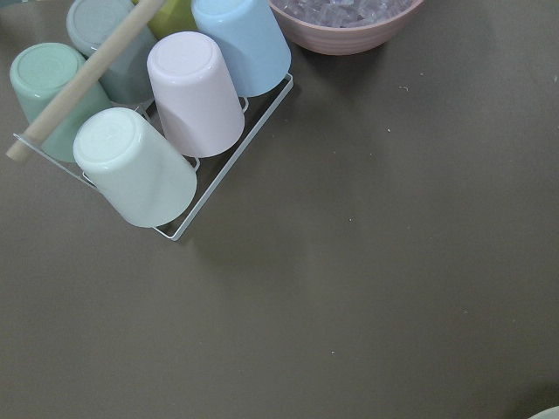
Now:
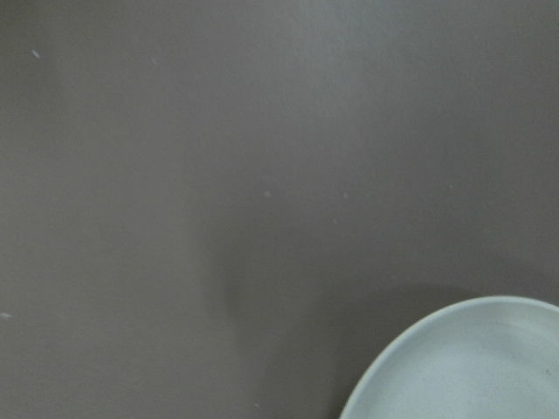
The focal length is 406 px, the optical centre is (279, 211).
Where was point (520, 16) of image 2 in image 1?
out of view
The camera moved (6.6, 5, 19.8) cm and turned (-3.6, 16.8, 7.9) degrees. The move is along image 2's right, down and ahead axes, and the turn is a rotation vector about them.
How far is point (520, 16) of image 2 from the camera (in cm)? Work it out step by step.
In image 1: out of view, so can't triangulate
Depth ≈ 30.5 cm
